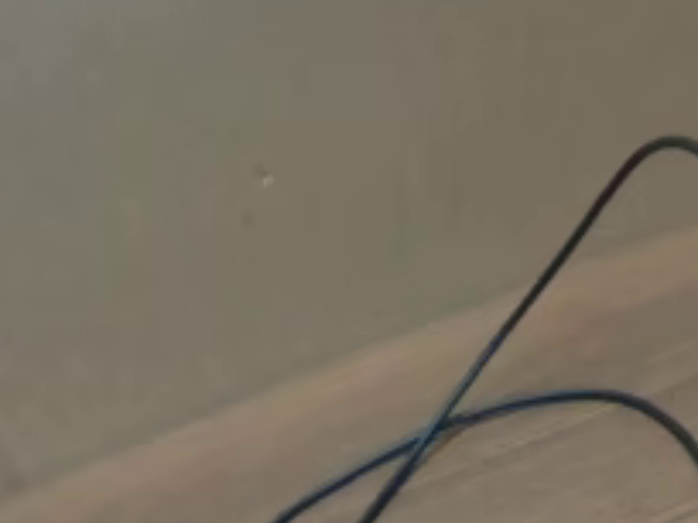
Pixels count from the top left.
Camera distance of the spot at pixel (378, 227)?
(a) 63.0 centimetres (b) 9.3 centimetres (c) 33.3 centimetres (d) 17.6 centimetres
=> a
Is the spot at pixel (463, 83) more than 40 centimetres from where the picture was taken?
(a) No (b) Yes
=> b
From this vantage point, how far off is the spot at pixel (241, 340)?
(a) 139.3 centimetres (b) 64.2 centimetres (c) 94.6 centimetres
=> b
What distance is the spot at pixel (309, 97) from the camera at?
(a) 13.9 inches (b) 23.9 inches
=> b
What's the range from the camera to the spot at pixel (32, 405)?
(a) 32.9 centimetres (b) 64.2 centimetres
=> b
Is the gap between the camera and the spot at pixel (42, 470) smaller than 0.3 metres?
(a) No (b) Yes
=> a
